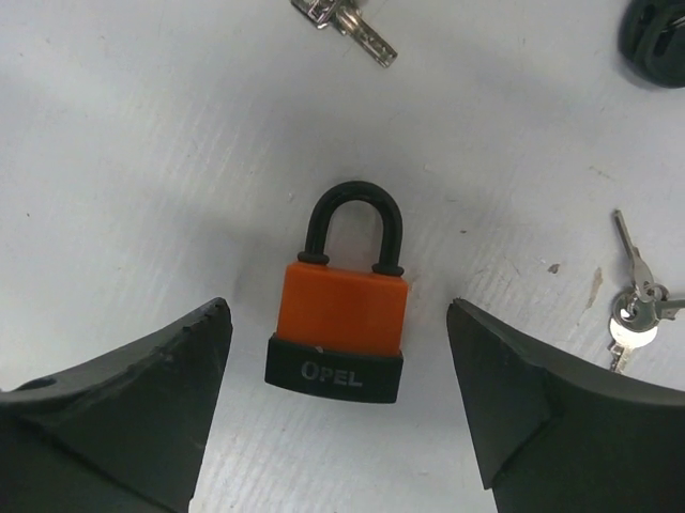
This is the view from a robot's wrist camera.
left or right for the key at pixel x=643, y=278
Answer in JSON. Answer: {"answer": "right"}
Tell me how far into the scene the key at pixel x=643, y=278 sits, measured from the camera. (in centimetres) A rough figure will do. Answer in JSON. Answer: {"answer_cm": 15}
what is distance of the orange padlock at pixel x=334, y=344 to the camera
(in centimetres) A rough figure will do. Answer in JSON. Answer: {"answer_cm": 14}
